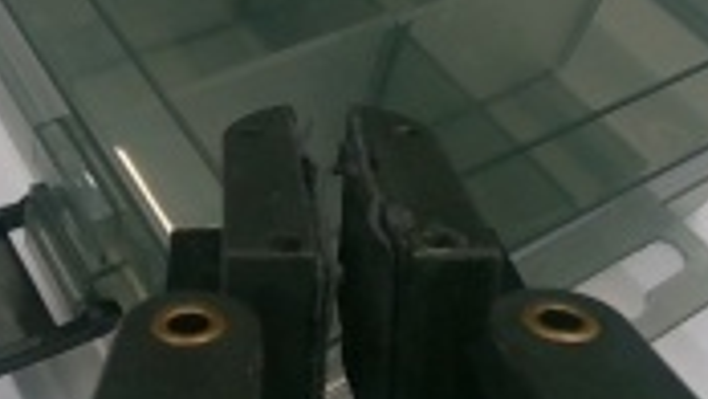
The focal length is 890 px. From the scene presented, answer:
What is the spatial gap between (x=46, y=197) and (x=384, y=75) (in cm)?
6.8

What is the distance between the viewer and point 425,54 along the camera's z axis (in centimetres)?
16.0

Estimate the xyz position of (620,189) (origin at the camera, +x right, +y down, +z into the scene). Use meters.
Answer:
(0.043, -0.002, 0.150)

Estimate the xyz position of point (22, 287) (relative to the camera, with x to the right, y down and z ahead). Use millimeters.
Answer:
(-51, 14, 133)

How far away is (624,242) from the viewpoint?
14.9 centimetres

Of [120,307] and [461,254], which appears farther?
[120,307]

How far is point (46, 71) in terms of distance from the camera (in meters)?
0.140

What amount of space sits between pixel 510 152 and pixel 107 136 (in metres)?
0.067

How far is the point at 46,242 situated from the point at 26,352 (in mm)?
18

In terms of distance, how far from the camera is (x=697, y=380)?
0.182m

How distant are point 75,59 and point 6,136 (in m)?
0.046

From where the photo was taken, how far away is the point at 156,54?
0.200 metres

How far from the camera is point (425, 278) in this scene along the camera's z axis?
0.075 m

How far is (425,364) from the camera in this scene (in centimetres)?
7.8

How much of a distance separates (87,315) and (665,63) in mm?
135

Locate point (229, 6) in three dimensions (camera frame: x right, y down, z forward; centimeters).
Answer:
(-2.9, -4.6, 20.4)

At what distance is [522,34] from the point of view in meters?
0.191

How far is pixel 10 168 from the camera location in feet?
0.579
